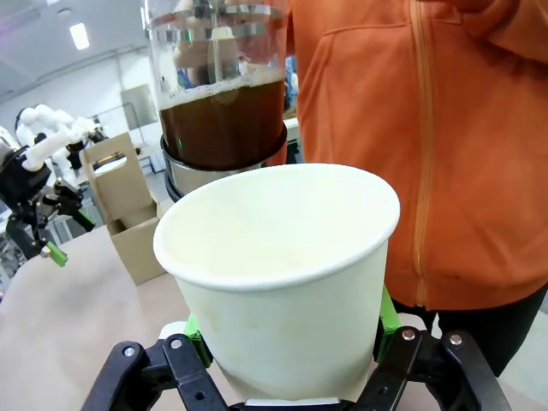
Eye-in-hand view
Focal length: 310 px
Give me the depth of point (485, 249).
Around 0.229 m.
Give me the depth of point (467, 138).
Around 0.211 m.
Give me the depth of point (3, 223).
Around 1.690 m.
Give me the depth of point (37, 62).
Around 3.404 m.
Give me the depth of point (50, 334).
Around 0.367 m.
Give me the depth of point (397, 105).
Around 0.236 m.
